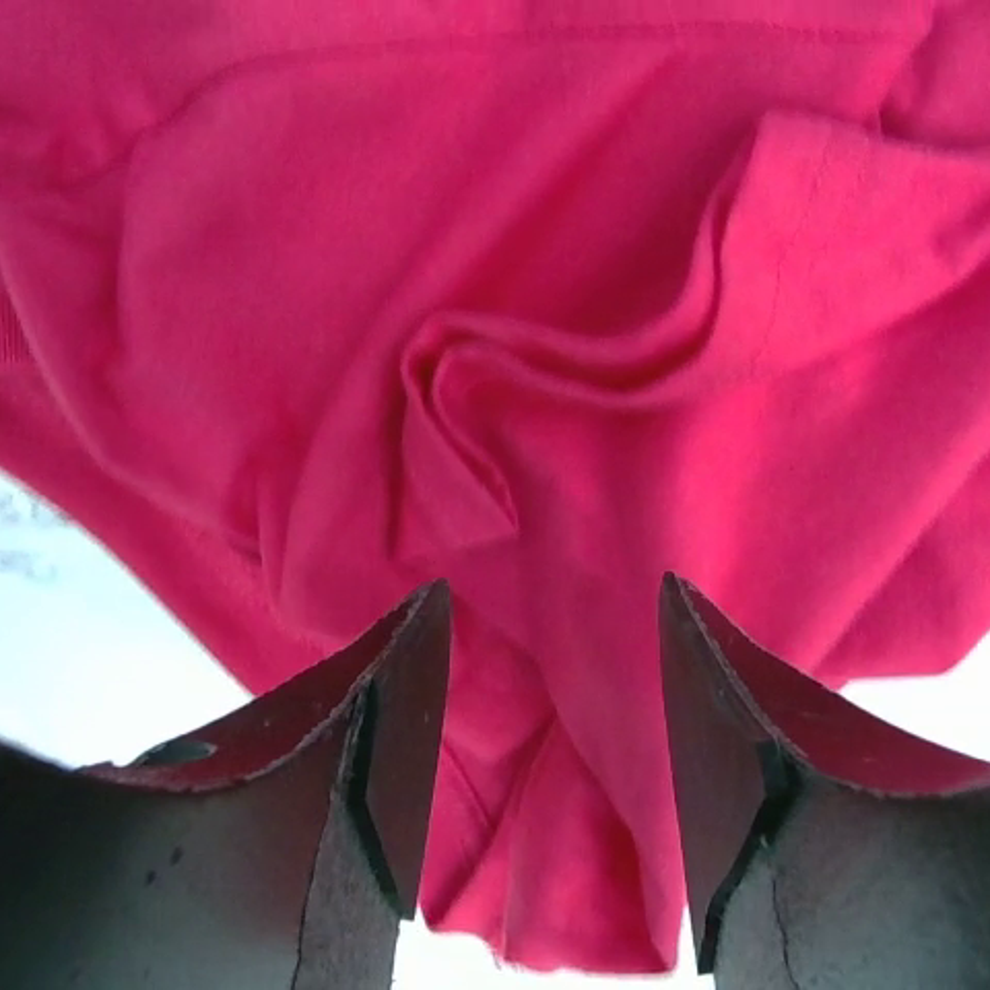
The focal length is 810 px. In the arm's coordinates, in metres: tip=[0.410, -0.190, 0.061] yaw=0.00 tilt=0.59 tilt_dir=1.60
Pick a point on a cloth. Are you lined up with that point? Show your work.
Cloth: at (799, 304)
Where the gripper would land: (554, 553)
Gap right in the image ≈ 0.046 m
Gap up in the image ≈ 0.052 m
Image right, in the arm's axes = (cos(yaw), sin(yaw)) = (cos(0.00), sin(0.00)) = (1.000, 0.000)
Image up, in the arm's axes = (-sin(yaw), cos(yaw)) = (0.000, 1.000)
Move = gap right · image right + gap up · image up = 0.046 · (1.000, 0.000) + 0.052 · (0.000, 1.000) = (0.046, 0.052) m
Goal = tip + move = (0.410, -0.190) + (0.046, 0.052) = (0.456, -0.138) m
Distance to move = √(0.046² + 0.052²) = 0.069 m
Lined up (within 0.02 m)? 0.069 ≥ 0.02, so no
